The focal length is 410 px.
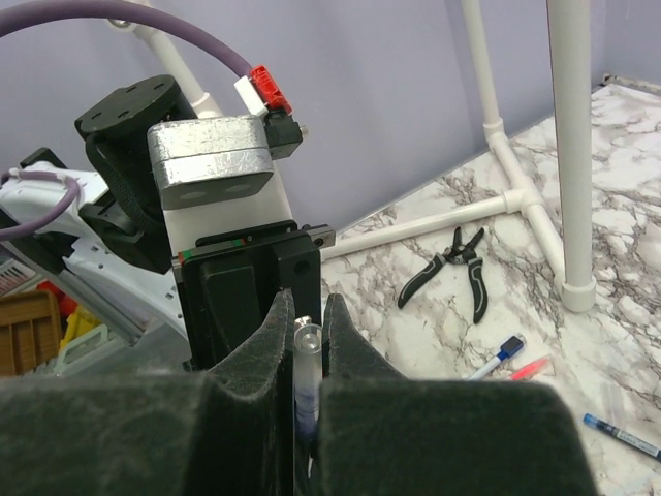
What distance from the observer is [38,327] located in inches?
77.69

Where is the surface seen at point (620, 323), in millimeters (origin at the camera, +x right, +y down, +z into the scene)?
(314, 80, 438)

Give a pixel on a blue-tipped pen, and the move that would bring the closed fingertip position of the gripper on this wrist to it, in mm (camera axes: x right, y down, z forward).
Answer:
(498,354), offset (194, 99, 312)

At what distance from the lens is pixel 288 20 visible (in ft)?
1.867

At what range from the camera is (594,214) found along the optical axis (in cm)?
55.2

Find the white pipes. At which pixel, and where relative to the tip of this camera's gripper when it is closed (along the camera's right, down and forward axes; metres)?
[573, 155], offset (0.200, -0.097, 0.175)

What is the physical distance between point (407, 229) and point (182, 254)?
507 millimetres

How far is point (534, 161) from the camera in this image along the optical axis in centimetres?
67.3

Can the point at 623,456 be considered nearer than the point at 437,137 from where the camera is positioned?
Yes

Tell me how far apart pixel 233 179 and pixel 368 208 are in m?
0.656

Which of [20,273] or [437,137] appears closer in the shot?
[437,137]

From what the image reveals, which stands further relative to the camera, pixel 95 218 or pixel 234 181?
pixel 95 218

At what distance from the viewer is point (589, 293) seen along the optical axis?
432 mm

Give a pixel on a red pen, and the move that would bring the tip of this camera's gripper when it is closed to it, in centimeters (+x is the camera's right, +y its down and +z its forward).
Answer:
[529,367], offset (22.0, 10.8, 29.2)

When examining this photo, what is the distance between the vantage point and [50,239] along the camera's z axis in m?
0.448

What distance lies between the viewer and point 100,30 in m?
0.508

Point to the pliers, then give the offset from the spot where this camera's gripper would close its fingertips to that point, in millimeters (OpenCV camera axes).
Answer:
[469, 254], offset (201, -14, 432)

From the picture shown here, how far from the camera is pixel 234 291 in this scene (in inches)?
6.82

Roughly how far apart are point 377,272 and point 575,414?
0.611m

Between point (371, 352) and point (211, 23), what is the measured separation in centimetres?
58.6

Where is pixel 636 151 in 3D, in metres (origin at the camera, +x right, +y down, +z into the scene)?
(0.456, -0.150, 0.601)
